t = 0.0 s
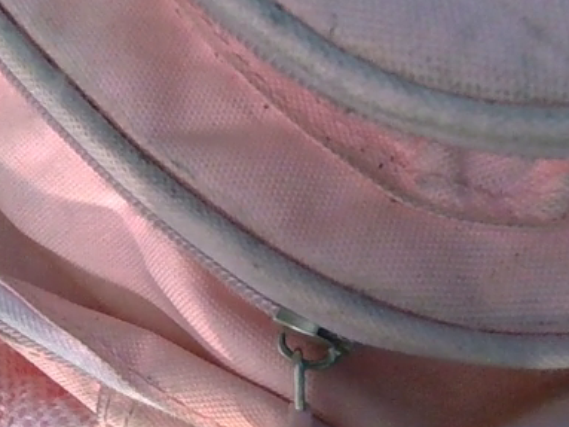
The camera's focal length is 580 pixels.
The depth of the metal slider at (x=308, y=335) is 9.3 cm.
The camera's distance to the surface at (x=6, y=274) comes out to 12.0 cm.
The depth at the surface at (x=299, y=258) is 9.2 cm.
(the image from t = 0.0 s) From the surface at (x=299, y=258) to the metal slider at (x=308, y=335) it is 1.3 cm.
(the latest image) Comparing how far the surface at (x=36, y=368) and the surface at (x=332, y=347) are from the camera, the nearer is the surface at (x=332, y=347).
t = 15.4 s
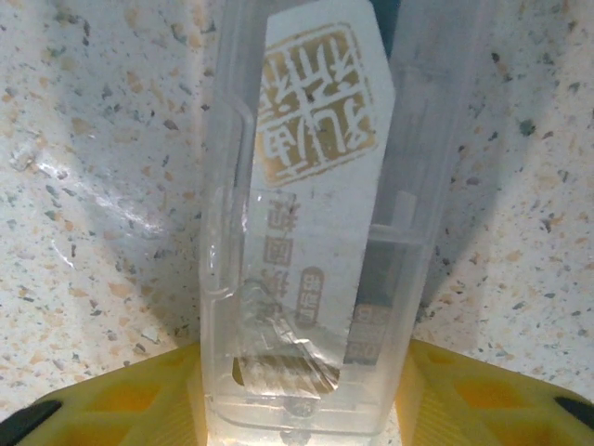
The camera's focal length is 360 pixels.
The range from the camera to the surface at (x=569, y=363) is 10.0 cm.
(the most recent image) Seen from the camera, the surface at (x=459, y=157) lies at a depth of 8.2 cm.
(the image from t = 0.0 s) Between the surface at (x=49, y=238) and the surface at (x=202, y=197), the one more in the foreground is the surface at (x=202, y=197).
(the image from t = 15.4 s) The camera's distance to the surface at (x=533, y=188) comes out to 8.5 cm.
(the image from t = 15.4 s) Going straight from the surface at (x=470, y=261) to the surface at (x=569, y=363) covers 4.5 cm.
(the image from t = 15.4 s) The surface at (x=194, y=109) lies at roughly 7.7 cm from the camera.
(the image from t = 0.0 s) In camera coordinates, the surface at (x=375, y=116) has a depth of 8.6 cm.
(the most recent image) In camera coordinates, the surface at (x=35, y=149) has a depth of 7.8 cm.
